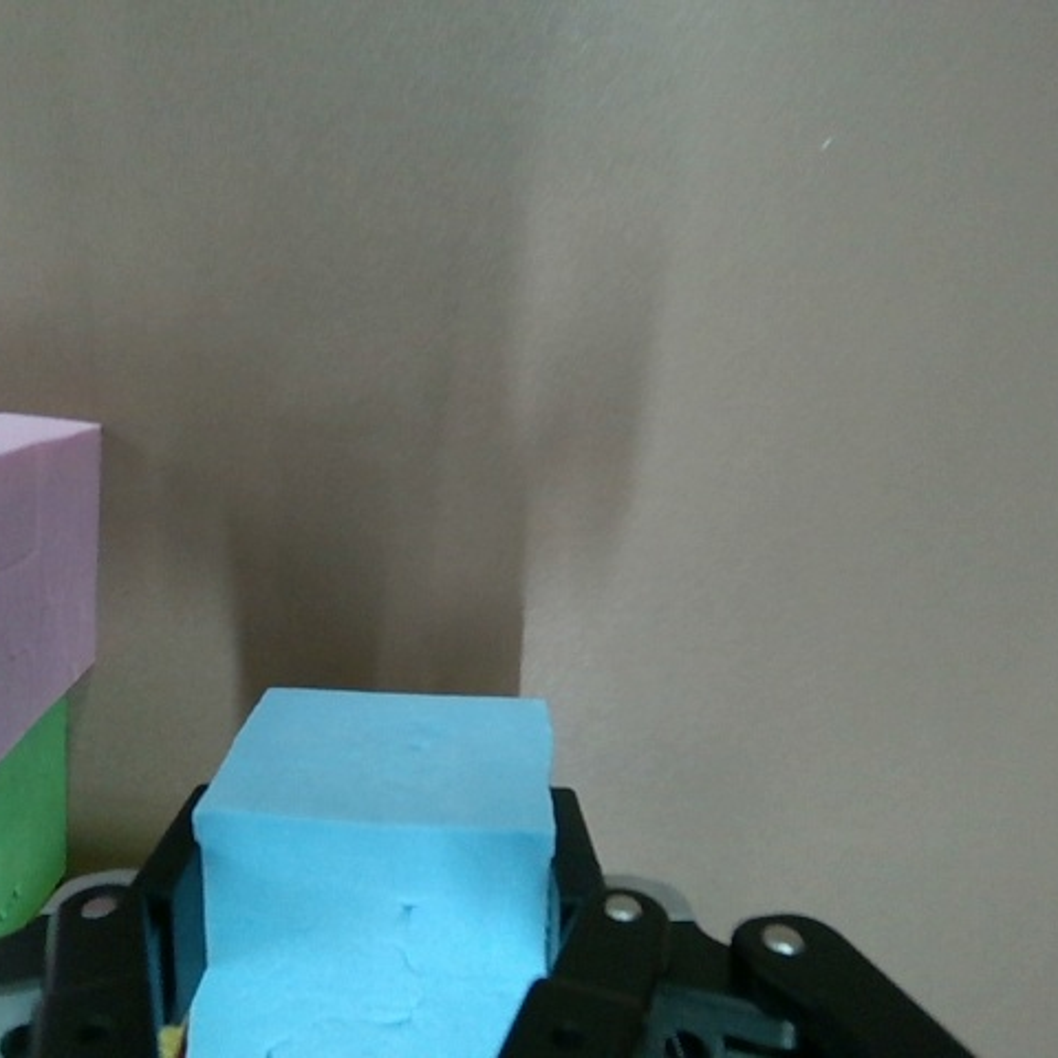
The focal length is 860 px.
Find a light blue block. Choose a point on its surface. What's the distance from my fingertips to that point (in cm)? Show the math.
Where the fingertips would meet: at (383, 861), depth ≈ 16.4 cm
Light blue block: at (373, 827), depth ≈ 13.1 cm
Ahead = object depth - fingertip depth = 13.1 - 16.4 = -3.3 cm
Right of the fingertips ≈ 0.1 cm
Down from the fingertips ≈ -1.8 cm
Straight-line distance = √(ahead² + right² + down²) = √((-3.3)² + 0.1² + (-1.8)²) = 3.8 cm
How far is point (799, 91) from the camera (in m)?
0.180
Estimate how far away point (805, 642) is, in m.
0.208
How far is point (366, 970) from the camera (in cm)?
13.4
